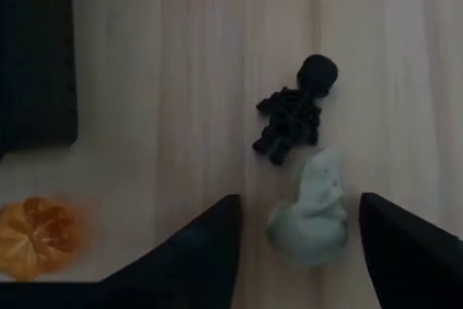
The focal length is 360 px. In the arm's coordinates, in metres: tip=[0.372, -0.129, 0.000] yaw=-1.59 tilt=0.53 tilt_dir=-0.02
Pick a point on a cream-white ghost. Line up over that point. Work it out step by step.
Cream-white ghost: pixel (311, 218)
Going straight down, the gripper lands at: (298, 210)
Gap right in the image ≈ 0.001 m
Gap up in the image ≈ -0.002 m
Image right, in the arm's axes = (cos(yaw), sin(yaw)) = (cos(-1.59), sin(-1.59)) = (-0.019, -1.000)
Image up, in the arm's axes = (-sin(yaw), cos(yaw)) = (1.000, -0.019)
Move = gap right * image right + gap up * image up = 0.001 * (-0.019, -1.000) + (-0.002) * (1.000, -0.019) = (-0.002, -0.001) m
New position = tip + move = (0.372, -0.129) + (-0.002, -0.001) = (0.370, -0.130) m
Distance to move = sqrt((-0.002)^2 + (-0.001)^2) = 0.002 m
Already lined up (within 0.02 m)? 0.002 < 0.02, so yes
